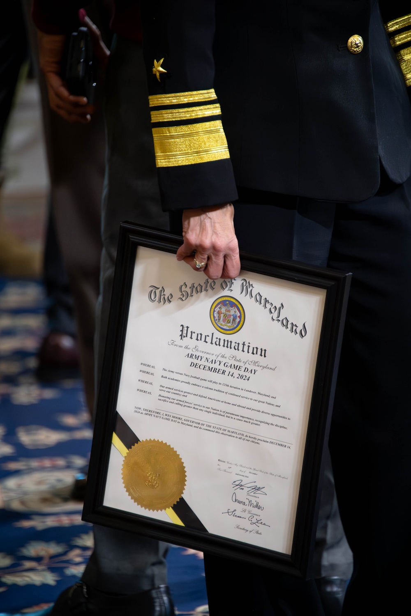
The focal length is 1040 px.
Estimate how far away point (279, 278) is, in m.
1.40
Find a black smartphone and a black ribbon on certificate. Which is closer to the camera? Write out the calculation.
Black smartphone: at (81, 65), depth ≈ 165.5 cm
Black ribbon on certificate: at (182, 505), depth ≈ 147.5 cm
Depths: 147.5 < 165.5
Answer: black ribbon on certificate
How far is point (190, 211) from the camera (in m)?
1.38
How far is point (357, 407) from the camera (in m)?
1.50
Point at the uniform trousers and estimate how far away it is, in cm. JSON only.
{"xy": [121, 204], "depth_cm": 170.4}
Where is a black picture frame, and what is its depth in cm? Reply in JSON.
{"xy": [314, 424], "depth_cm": 141.2}
